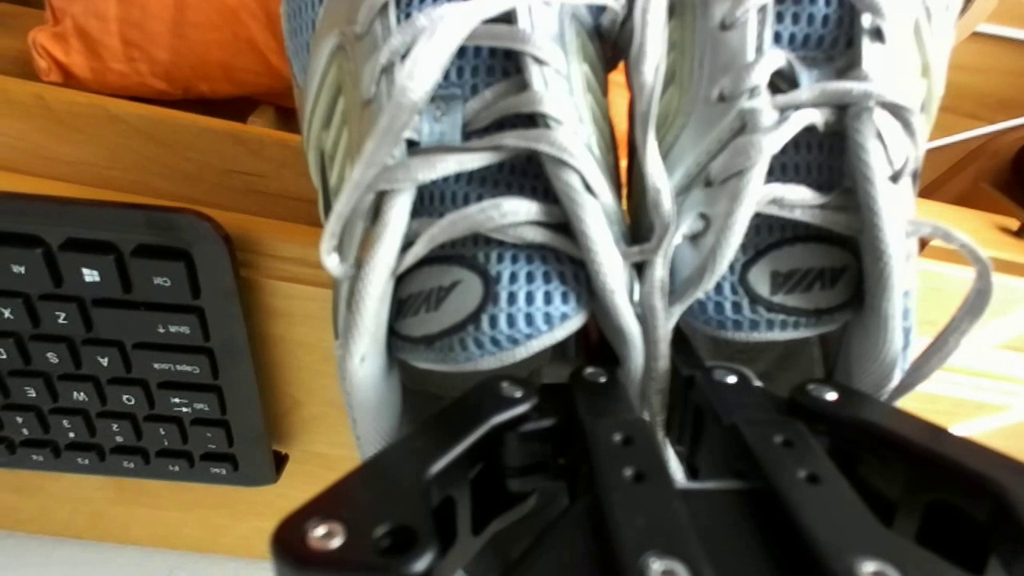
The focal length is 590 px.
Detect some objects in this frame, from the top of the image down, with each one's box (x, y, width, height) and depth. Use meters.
1. orange fabric bag: [29, 0, 265, 106], 0.337 m
2. black keyboard: [0, 194, 283, 292], 0.223 m

